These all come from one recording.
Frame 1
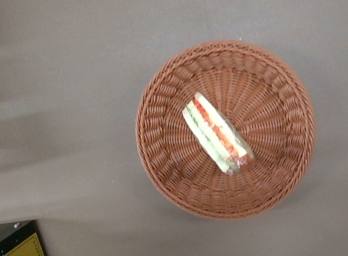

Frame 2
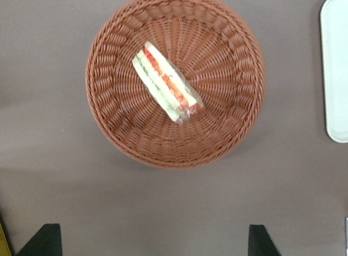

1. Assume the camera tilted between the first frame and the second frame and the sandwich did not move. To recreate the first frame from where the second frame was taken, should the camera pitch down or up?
up
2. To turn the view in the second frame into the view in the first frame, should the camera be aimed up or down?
up
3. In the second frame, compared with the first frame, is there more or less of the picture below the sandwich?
more
